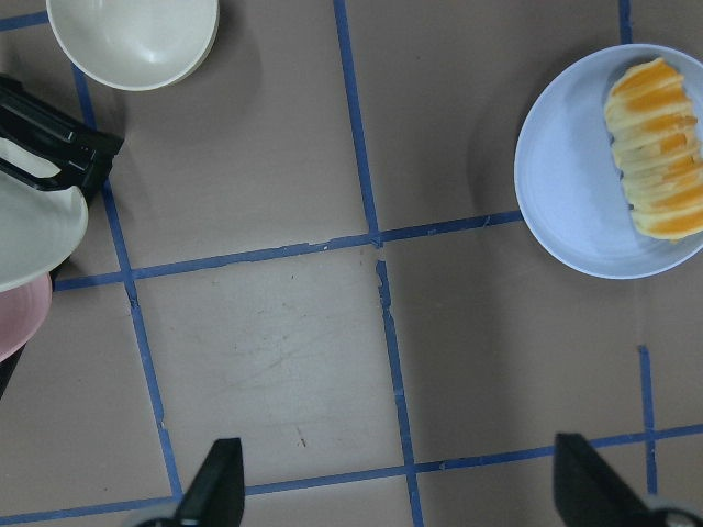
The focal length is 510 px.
gripper cam: up or down to line up with the plate located at (575,208)?
Up

Gripper needs to go left or right to reach the plate located at (575,208)?
Right

Along the gripper's pointing direction, how far is the fingertip plane from the plate located at (575,208)?
Approximately 316 mm

